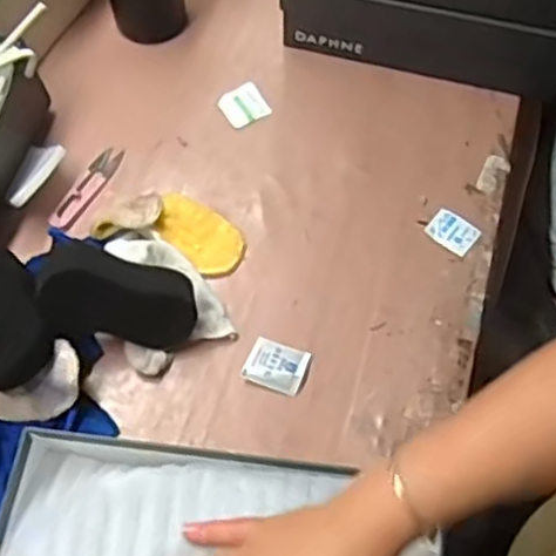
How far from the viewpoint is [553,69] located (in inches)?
29.92

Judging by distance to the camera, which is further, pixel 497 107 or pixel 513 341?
pixel 513 341

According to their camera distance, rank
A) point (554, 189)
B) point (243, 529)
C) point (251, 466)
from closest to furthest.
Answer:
point (243, 529) → point (251, 466) → point (554, 189)

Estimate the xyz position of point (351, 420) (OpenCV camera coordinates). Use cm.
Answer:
(6.1, 11.6, 65.8)

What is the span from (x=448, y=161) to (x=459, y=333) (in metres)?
0.185

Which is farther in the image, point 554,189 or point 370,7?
point 554,189

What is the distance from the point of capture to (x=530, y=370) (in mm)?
423

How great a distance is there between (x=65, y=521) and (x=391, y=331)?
0.303m

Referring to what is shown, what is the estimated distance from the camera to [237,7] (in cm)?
86.6

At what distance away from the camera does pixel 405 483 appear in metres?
0.447

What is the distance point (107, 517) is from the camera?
0.533 metres

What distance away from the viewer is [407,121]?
30.99 inches

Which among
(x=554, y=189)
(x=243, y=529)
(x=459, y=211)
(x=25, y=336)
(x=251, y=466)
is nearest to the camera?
(x=243, y=529)

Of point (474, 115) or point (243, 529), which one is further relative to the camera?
point (474, 115)

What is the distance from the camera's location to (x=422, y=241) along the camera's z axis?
2.410 feet

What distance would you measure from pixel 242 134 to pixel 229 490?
1.234 ft

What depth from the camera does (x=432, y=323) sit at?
688 mm

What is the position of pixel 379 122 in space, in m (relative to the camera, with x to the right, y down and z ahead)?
(0.104, -0.159, 0.791)

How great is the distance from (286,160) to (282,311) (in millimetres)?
162

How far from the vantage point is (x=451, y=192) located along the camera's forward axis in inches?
29.67

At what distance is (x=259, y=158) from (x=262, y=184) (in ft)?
0.098

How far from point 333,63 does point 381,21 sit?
0.257ft

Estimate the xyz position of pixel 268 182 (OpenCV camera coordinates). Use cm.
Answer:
(-0.9, -9.4, 76.4)
